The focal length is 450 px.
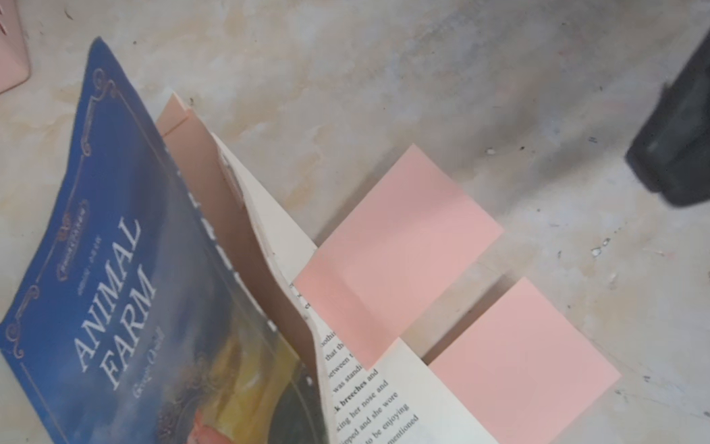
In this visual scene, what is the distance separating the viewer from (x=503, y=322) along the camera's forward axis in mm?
188

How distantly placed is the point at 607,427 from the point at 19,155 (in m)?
0.30

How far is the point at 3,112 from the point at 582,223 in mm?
300

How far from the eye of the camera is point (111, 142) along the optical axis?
0.16 metres

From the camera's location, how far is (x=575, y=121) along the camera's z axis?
222mm

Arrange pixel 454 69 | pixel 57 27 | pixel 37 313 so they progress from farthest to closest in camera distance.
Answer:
1. pixel 57 27
2. pixel 454 69
3. pixel 37 313

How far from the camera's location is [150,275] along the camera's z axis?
0.15m

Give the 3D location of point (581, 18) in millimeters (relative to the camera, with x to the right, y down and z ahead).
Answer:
(104, -86, 243)

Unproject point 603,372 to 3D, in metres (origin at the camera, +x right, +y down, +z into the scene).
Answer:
(0.095, 0.056, 0.179)

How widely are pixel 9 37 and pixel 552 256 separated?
29.4cm

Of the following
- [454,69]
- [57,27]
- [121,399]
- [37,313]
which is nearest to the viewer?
[121,399]

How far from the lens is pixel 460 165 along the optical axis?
217mm

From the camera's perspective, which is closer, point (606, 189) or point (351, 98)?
point (606, 189)

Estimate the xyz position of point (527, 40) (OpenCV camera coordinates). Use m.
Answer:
(0.080, -0.077, 0.240)

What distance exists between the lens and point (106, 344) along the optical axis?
0.17m

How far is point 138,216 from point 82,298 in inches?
1.87

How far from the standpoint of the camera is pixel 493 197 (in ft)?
0.69

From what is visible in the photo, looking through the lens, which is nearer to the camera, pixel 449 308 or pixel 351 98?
pixel 449 308

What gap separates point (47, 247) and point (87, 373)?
0.06 m

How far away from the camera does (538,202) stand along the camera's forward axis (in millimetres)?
207

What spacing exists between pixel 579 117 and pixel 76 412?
251mm

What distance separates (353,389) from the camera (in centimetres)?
18.0

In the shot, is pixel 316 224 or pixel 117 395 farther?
pixel 316 224
